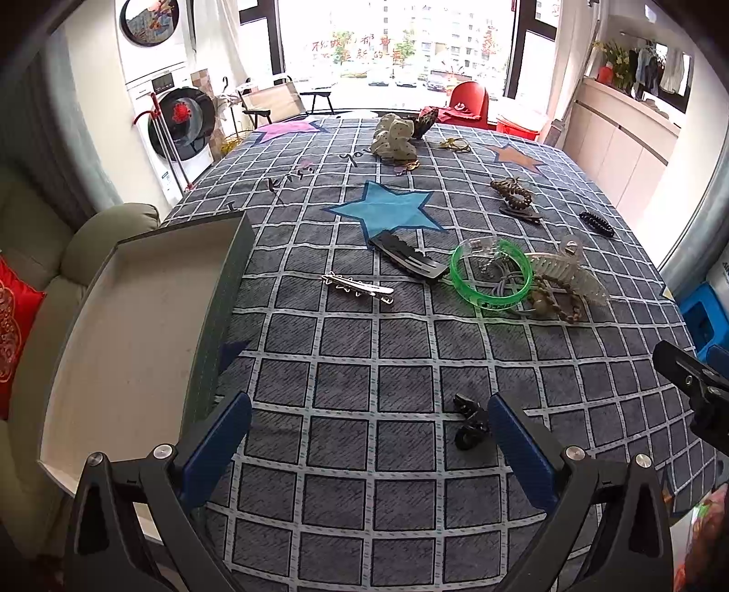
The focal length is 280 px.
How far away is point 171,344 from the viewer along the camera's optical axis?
0.196 metres

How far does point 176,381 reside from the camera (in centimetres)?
17.8

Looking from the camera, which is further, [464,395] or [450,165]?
[450,165]

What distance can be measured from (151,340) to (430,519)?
0.261m

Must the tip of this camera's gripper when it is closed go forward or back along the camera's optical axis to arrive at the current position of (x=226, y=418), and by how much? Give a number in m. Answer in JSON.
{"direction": "back", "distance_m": 0.046}

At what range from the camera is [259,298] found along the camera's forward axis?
22.7 cm

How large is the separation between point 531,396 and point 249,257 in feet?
0.907

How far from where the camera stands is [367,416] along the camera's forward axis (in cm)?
17.2

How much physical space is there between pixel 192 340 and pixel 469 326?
0.224 metres

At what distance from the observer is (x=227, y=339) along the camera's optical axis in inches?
8.07

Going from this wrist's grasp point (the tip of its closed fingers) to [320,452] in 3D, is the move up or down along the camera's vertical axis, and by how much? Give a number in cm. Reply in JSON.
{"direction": "down", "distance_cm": 5.3}

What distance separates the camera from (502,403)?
94 millimetres

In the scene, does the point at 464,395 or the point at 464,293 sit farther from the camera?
the point at 464,293

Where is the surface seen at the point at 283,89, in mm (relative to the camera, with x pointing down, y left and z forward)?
(-1391, 523, 1292)

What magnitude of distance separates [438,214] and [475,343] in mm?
164

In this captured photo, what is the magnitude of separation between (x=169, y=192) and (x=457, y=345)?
145.6cm

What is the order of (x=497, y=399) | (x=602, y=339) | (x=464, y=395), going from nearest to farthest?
(x=497, y=399)
(x=464, y=395)
(x=602, y=339)

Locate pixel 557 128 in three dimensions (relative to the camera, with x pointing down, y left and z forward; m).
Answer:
(-1.308, -1.359, 1.341)

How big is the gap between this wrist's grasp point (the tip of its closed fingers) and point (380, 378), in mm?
59

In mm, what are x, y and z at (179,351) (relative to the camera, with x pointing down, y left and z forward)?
(33, 154, 193)

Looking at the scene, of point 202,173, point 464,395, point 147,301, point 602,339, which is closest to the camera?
point 464,395

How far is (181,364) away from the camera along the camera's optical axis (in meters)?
0.187

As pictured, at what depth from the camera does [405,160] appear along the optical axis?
38.2 centimetres

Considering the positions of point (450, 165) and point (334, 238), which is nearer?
point (334, 238)

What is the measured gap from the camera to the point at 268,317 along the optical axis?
0.216m

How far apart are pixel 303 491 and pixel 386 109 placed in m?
2.272

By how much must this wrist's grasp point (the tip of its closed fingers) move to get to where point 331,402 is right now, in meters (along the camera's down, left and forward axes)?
(0.025, 0.023, 0.048)
